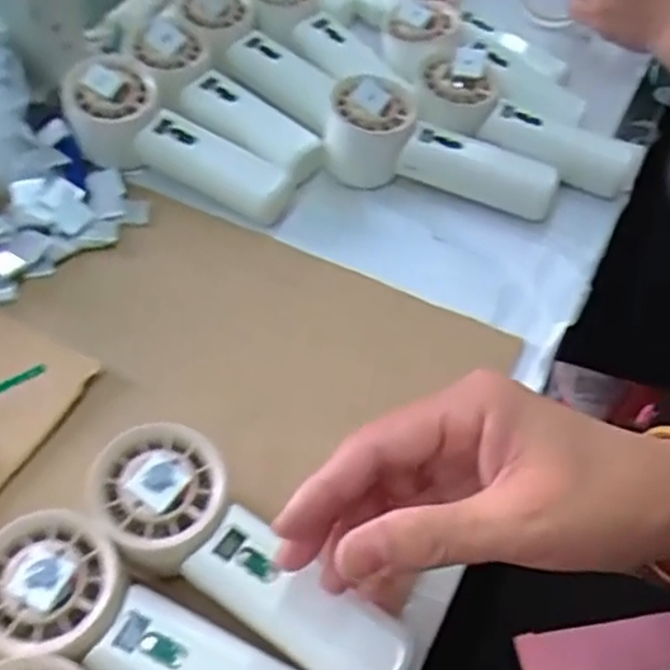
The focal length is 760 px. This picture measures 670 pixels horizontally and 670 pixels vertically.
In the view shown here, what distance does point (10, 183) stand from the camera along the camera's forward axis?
0.500 meters

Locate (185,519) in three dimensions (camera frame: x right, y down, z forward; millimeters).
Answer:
(-64, 79, 325)

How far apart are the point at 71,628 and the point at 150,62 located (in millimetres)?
378

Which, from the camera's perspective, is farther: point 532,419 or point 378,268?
point 378,268

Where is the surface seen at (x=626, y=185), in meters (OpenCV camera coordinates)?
(0.199, -0.102, 0.520)

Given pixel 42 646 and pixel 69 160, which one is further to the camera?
pixel 69 160

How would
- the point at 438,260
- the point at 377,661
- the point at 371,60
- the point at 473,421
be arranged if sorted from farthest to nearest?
the point at 371,60 → the point at 438,260 → the point at 377,661 → the point at 473,421

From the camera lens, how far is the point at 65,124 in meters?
0.519

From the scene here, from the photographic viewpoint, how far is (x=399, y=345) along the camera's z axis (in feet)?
1.505

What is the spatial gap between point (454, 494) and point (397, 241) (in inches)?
8.97

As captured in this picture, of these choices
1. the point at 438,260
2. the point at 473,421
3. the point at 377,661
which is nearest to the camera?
the point at 473,421

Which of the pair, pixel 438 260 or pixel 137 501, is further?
pixel 438 260

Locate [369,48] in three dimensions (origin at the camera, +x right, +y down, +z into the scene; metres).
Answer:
(0.026, -0.211, 0.562)

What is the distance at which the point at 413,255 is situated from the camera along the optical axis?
19.85 inches

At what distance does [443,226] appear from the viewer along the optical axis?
0.498m

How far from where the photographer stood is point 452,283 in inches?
19.88

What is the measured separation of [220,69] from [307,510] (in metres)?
0.371

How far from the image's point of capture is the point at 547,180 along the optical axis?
0.504 meters

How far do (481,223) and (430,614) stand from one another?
10.31 inches

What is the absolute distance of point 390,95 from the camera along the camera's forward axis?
505mm

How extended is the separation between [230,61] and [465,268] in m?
0.230

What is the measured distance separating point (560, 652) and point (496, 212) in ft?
0.895

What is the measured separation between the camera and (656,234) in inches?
24.32
